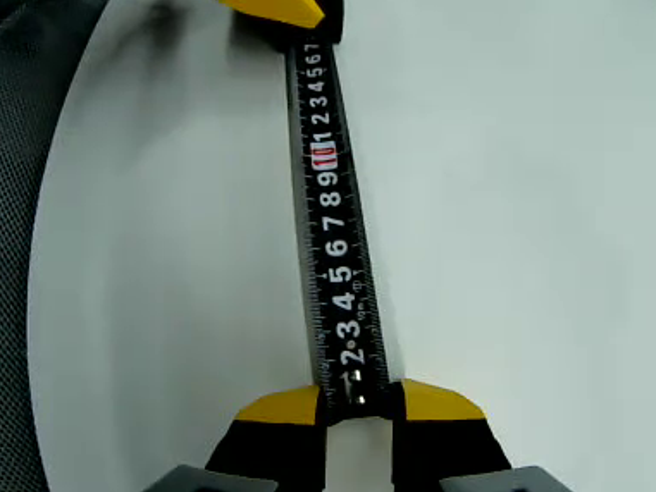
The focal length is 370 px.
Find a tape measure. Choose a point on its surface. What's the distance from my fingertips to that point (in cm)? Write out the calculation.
Where the fingertips would meet: at (370, 368), depth ≈ 12.5 cm
Tape measure: at (340, 286), depth ≈ 11.8 cm
Forward = object depth - fingertip depth = 11.8 - 12.5 = -0.7 cm
Right of the fingertips ≈ -1.0 cm
Down from the fingertips ≈ -3.4 cm
Straight-line distance = sqrt(forward^2 + right^2 + down^2) = sqrt((-0.7)^2 + (-1.0)^2 + (-3.4)^2) = 3.6 cm
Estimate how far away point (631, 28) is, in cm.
21.0
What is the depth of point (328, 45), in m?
0.169
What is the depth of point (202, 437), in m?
0.116
